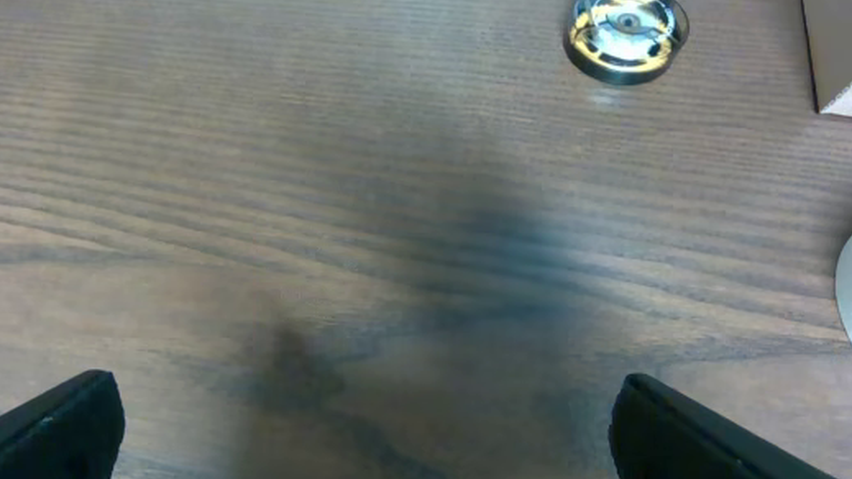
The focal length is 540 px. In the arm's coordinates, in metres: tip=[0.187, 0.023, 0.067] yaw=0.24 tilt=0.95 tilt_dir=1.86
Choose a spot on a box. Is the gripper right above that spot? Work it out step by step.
Box: at (838, 35)
Where the gripper would land: (375, 444)
Error right in the image ~ 0.181 m
Error up in the image ~ 0.145 m
Image right, in the arm's axes = (cos(yaw), sin(yaw)) = (cos(0.24), sin(0.24)) = (0.971, 0.238)
Image up, in the arm's axes = (-sin(yaw), cos(yaw)) = (-0.238, 0.971)
Move = error right * image right + error up * image up = 0.181 * (0.971, 0.238) + 0.145 * (-0.238, 0.971) = (0.141, 0.184) m
New position = tip + move = (0.187, 0.023) + (0.141, 0.184) = (0.328, 0.207) m
Length of the move = sqrt(0.141**2 + 0.184**2) = 0.232 m
Lined up (within 0.02 m)? 0.232 >= 0.02, so no
